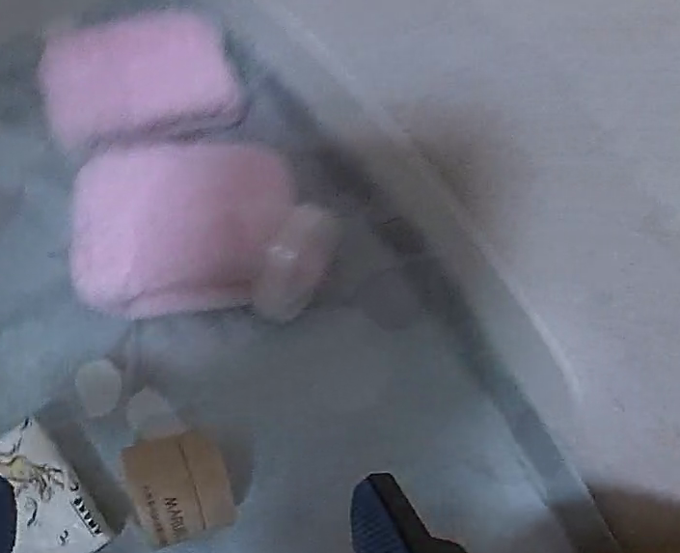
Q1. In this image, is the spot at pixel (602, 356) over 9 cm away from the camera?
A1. yes

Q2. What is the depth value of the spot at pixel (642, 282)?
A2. 16.6 cm

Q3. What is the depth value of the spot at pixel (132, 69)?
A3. 21.4 cm

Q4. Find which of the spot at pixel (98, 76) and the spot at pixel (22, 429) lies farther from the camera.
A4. the spot at pixel (98, 76)

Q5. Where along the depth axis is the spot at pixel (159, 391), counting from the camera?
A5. 19.3 cm

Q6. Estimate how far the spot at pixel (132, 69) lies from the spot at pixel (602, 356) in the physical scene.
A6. 19.9 cm

